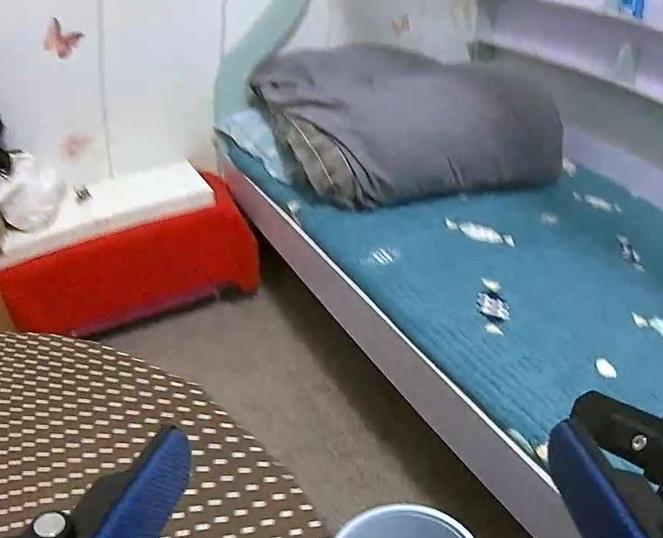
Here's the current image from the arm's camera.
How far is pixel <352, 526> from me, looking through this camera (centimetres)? 62.5 centimetres
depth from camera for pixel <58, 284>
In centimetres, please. 110.2 centimetres
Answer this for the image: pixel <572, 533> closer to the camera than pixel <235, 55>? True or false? True
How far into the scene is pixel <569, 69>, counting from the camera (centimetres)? 148.5 centimetres
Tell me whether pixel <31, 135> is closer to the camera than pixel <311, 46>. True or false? True
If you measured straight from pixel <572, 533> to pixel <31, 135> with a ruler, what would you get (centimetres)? 164.4 centimetres
